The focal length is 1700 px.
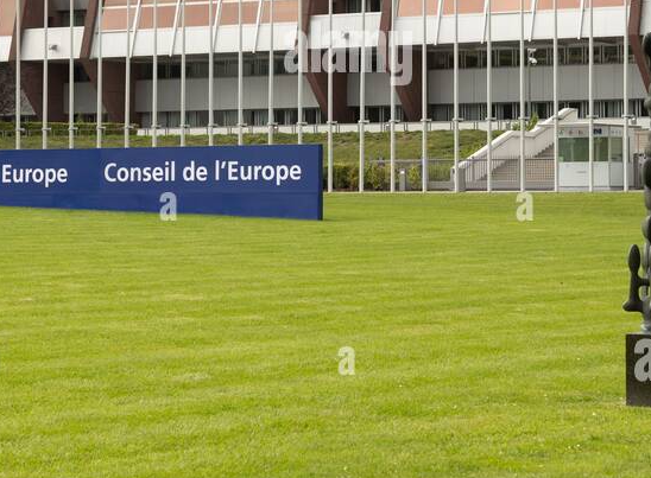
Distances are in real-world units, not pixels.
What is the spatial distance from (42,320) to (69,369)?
3364 mm

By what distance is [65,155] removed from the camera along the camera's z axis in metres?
46.2

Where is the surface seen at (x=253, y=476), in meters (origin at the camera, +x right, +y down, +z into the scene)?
(-0.41, 1.35, 9.80)

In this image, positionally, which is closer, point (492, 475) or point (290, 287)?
point (492, 475)

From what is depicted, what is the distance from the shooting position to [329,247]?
96.3 ft

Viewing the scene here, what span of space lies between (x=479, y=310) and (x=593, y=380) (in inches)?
206

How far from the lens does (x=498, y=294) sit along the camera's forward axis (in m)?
20.4

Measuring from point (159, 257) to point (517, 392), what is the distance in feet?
45.2

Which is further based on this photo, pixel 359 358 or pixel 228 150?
pixel 228 150

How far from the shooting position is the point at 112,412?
11770mm

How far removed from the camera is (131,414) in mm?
11683

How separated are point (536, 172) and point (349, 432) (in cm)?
5610

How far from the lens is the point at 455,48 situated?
75.1 meters

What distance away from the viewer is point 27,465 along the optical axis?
395 inches

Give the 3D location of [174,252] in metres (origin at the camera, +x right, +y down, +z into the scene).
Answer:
(-2.43, 0.20, 27.36)

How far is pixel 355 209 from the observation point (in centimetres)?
4729

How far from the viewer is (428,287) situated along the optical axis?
69.9ft

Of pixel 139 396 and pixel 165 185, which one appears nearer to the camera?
pixel 139 396

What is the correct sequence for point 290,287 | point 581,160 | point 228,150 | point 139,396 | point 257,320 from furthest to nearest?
point 581,160 → point 228,150 → point 290,287 → point 257,320 → point 139,396

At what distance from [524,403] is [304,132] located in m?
66.7

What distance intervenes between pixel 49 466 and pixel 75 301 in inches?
355

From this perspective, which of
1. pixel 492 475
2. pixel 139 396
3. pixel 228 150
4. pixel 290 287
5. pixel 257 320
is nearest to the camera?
pixel 492 475

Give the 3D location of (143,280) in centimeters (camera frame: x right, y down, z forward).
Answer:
(-232, 52, 2176)
